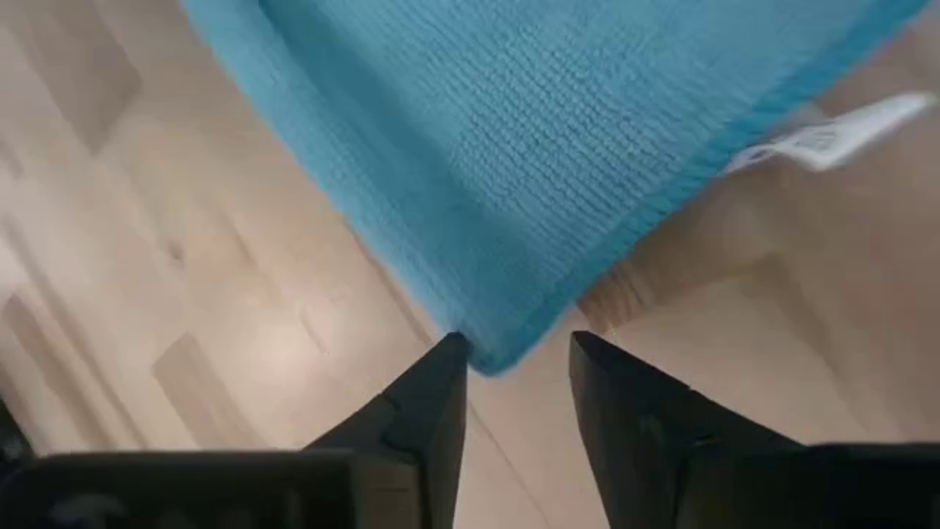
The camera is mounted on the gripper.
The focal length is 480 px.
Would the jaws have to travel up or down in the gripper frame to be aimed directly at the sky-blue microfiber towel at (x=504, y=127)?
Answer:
up
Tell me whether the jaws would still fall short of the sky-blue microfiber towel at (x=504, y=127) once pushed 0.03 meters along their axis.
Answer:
Nope.
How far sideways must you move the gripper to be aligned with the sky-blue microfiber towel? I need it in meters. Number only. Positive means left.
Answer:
0.003
